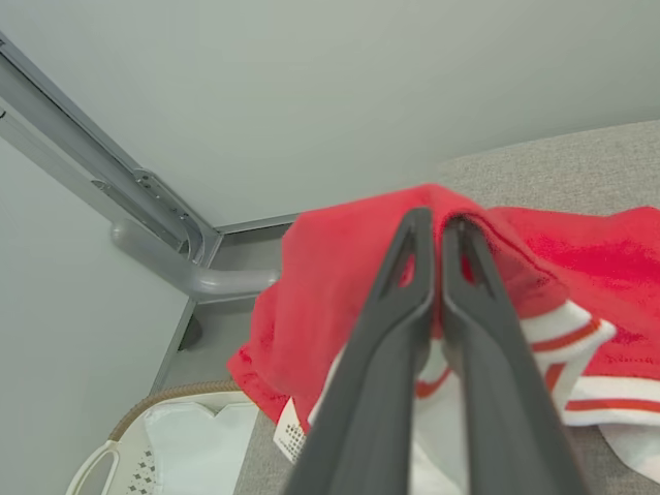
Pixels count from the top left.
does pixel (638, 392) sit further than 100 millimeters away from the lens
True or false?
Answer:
True
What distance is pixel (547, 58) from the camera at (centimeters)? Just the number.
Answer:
51.1
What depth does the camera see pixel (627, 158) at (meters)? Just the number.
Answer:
0.276
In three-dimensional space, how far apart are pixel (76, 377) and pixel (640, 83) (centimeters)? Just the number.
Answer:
73.5
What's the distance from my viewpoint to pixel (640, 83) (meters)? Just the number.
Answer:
0.503
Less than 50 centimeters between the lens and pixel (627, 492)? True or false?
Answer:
True
